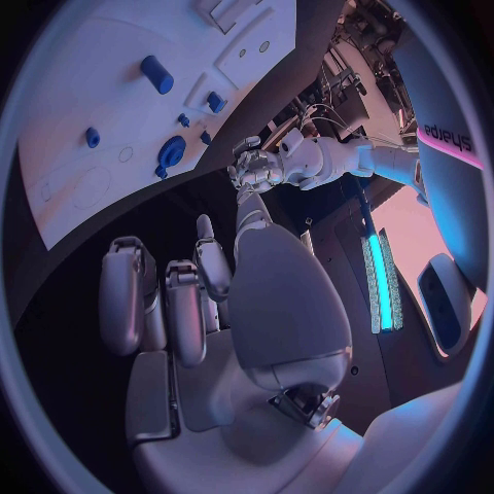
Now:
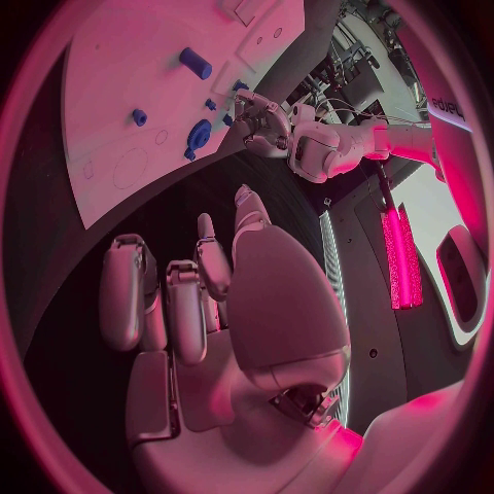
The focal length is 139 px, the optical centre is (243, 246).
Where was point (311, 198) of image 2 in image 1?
[292, 217]
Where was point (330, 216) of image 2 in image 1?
[311, 235]
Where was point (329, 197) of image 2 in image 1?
[311, 216]
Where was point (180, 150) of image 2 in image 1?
[150, 168]
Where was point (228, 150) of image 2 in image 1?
[208, 168]
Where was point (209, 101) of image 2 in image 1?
[182, 116]
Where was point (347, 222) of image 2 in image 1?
[327, 242]
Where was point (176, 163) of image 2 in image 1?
[146, 180]
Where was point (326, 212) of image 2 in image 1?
[308, 231]
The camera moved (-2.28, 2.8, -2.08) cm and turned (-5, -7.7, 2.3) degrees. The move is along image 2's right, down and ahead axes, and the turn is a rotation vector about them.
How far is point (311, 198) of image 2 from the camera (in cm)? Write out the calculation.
In image 1: (292, 217)
Lens distortion: too large to triangulate
Depth by eye ≈ 249.8 cm
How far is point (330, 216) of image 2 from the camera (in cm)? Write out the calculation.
In image 1: (311, 235)
Lens distortion: too large to triangulate
Depth by eye ≈ 234.2 cm
